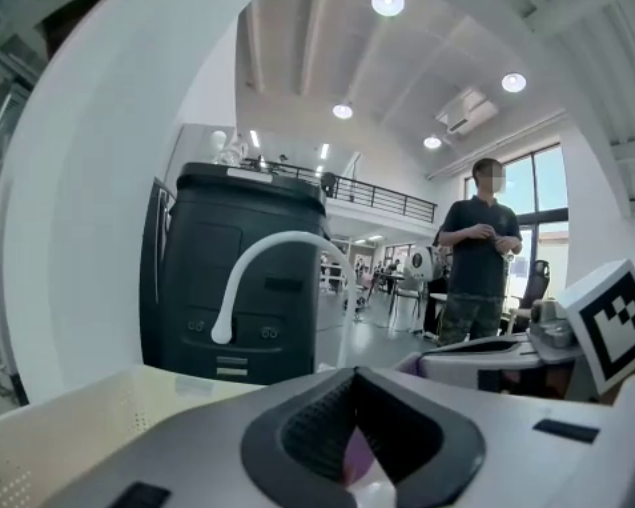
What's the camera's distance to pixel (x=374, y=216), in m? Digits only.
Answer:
5.555
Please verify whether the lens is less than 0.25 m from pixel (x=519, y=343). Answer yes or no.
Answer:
yes
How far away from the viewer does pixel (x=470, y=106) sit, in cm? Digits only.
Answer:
328.7
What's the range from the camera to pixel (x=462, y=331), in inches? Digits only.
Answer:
35.4
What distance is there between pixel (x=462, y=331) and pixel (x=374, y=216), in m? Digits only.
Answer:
4.967
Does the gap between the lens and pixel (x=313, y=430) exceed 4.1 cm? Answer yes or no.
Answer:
yes
